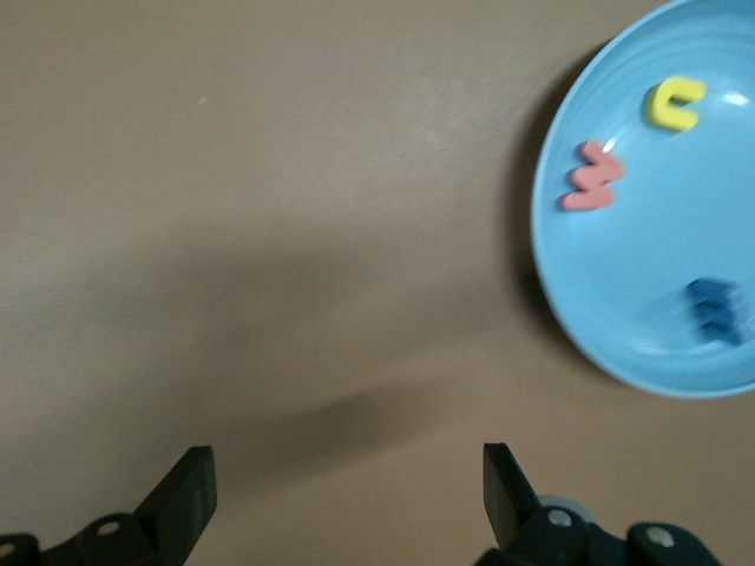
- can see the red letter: yes
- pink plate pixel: not in the image
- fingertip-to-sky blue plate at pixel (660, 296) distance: 0.190 metres
